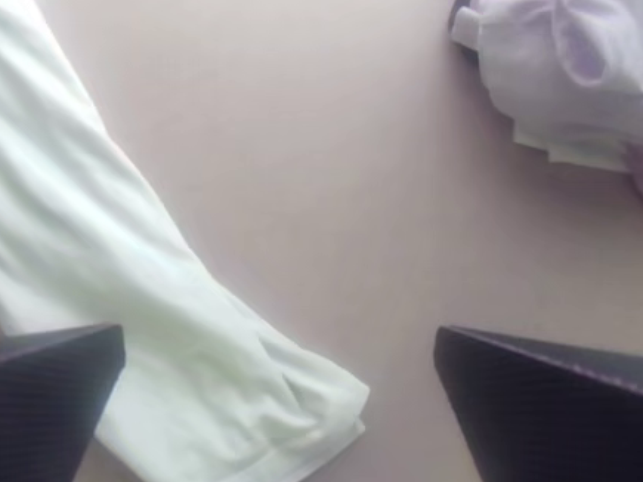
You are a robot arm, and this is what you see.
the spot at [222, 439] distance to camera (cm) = 30.0
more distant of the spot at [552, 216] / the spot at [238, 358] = spot at [552, 216]
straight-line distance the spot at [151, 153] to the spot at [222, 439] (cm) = 21.3
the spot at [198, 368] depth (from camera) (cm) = 31.4
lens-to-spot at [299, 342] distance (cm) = 34.0
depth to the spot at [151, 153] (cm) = 36.3
